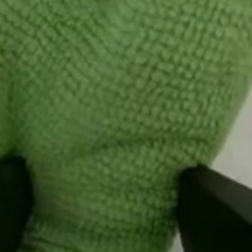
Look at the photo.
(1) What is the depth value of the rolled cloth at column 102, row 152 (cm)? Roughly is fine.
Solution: around 10 cm
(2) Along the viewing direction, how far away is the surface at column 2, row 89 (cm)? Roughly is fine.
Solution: around 10 cm
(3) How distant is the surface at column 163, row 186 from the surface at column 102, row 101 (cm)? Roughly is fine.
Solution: around 2 cm
